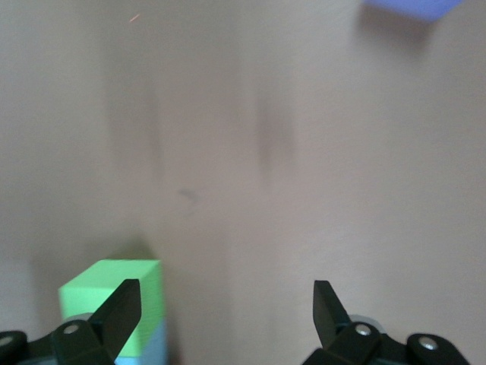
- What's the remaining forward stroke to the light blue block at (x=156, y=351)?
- About 10.3 centimetres.
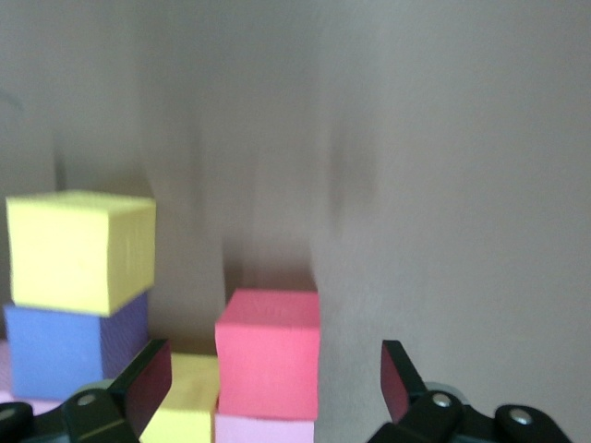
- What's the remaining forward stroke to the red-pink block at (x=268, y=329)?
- About 3.2 centimetres.
